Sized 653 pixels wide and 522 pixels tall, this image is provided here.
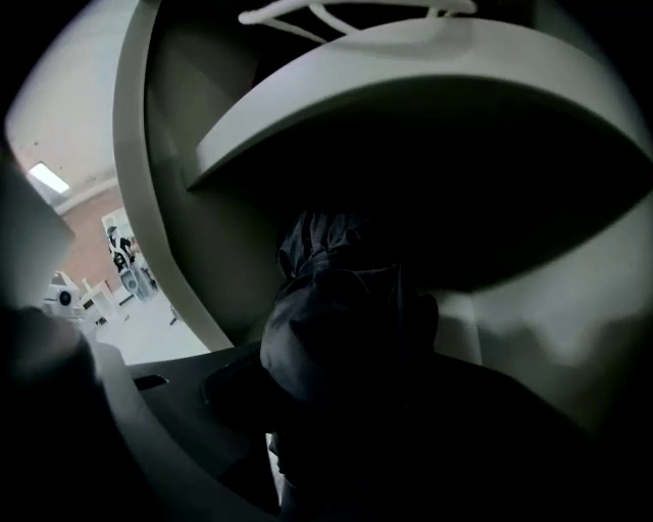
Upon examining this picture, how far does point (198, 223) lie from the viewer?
12.2cm

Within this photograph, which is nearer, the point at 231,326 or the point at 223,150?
the point at 223,150

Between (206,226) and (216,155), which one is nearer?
(216,155)

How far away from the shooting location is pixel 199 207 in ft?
0.398

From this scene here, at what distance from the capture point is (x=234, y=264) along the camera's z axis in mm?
152

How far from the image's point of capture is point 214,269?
13.6cm

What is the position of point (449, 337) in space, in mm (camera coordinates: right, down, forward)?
(148, 94, 146)

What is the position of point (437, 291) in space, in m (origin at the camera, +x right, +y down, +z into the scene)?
(0.177, 0.050, 0.215)

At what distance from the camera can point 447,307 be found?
0.603ft

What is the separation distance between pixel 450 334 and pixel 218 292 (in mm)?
270

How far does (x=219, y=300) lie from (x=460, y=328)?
0.935 feet

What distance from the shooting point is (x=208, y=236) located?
0.131 m

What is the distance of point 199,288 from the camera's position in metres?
0.124

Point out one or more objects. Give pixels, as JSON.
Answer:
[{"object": "folded black umbrella", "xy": [336, 305]}]

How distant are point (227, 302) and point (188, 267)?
2.10 inches

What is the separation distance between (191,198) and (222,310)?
118 millimetres

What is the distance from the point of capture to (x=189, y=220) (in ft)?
0.378
